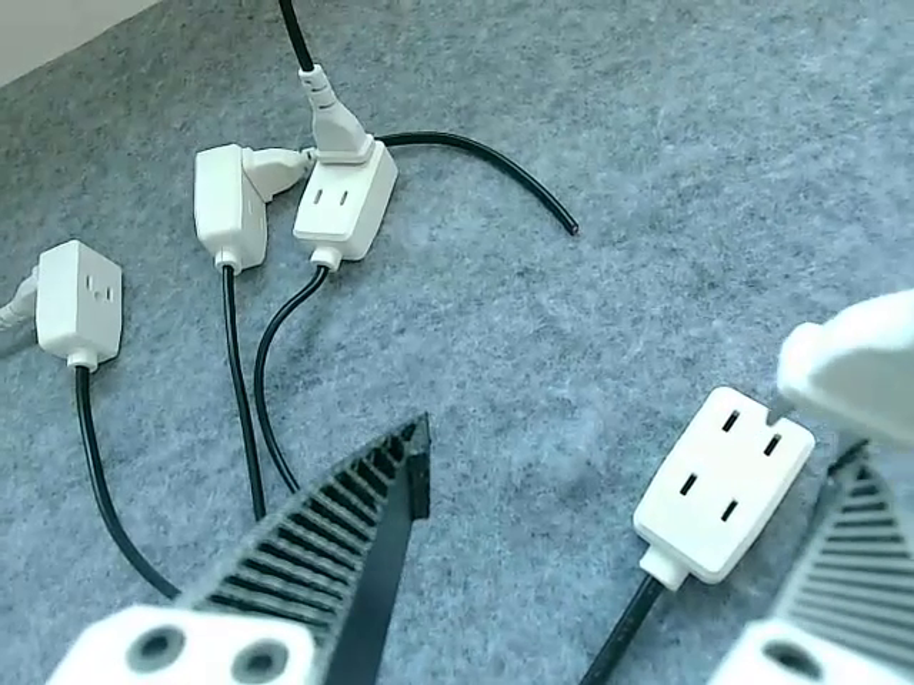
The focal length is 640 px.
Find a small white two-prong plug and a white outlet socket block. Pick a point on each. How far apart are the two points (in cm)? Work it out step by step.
Small white two-prong plug: at (857, 366), depth ≈ 9.0 cm
White outlet socket block: at (720, 485), depth ≈ 17.5 cm
Gap across the image ≈ 3.9 cm
Depth gap = 17.5 - 9.0 = 8.5 cm
Total distance = sqrt(gap across the image^2 + depth gap^2) = sqrt(3.9^2 + 8.5^2) = 9.4 cm
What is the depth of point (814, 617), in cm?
7.7
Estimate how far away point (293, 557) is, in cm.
8.8
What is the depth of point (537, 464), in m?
0.21
